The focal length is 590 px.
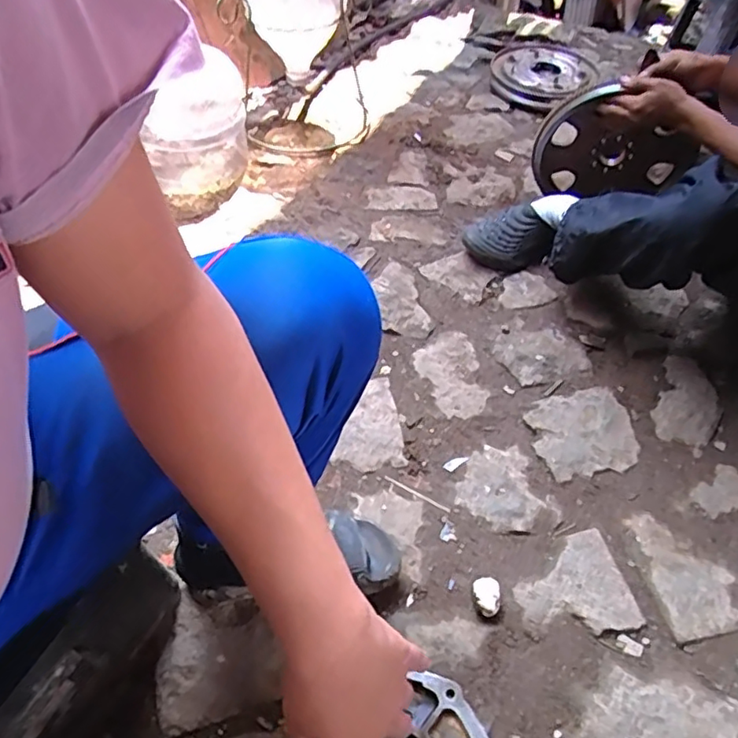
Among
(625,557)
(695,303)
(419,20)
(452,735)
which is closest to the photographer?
(452,735)

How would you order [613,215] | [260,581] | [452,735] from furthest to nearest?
[613,215]
[452,735]
[260,581]

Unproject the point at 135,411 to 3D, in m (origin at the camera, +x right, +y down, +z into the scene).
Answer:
(-0.145, 0.026, 0.365)

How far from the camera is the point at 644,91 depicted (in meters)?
1.019

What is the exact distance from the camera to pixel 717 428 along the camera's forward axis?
1.013 m

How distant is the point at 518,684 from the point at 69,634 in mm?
542

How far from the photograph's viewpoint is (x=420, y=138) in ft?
4.840

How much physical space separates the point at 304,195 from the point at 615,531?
0.952 metres

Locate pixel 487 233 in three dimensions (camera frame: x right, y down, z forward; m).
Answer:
(0.243, -0.279, 1.206)

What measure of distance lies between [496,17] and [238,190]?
128.7cm

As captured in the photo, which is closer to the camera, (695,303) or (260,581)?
(260,581)

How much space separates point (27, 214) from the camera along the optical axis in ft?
0.844

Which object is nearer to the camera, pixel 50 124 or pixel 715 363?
pixel 50 124

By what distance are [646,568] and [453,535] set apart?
0.908 feet

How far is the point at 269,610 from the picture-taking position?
1.206 feet

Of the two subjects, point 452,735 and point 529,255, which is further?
point 529,255

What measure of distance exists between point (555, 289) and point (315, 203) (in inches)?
22.16

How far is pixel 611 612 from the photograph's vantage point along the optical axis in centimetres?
80.3

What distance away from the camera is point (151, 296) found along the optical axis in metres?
0.328

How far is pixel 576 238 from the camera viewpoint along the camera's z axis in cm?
101.1

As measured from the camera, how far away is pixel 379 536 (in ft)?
2.772

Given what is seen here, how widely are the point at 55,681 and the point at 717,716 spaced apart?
76.5 centimetres

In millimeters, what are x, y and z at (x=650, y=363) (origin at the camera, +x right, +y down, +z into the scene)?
(515, -11, 1075)
